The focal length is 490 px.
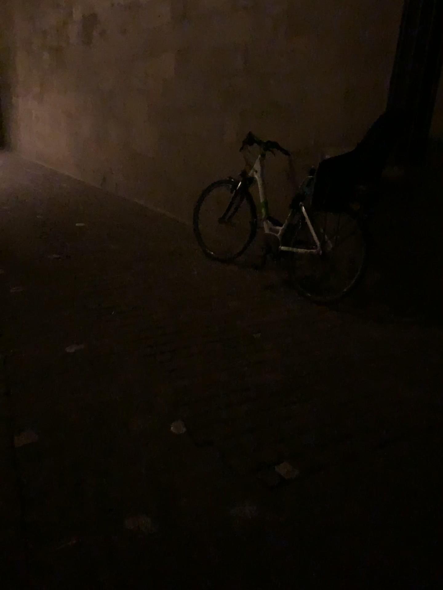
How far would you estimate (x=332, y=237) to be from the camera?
3740 millimetres

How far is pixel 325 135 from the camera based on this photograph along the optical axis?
3820mm

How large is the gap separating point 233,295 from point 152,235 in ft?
5.62

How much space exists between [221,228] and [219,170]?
0.83m

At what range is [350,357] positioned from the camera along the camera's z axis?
9.02 feet

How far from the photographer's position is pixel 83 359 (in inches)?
105

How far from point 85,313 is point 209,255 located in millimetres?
1433

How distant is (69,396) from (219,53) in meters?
3.73

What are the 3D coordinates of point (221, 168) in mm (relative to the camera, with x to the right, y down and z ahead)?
(9, -1205, 4914)

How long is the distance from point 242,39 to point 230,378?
3.31m

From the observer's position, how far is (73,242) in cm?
468

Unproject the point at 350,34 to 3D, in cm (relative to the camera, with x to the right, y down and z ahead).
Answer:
(93, -181, 349)

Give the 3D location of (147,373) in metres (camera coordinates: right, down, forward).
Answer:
(-0.38, 0.44, 2.56)

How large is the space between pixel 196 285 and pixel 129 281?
52cm

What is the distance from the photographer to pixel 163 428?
2.13m

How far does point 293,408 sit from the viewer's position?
2.29 metres

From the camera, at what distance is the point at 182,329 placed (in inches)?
120

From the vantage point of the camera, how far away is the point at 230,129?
473 cm
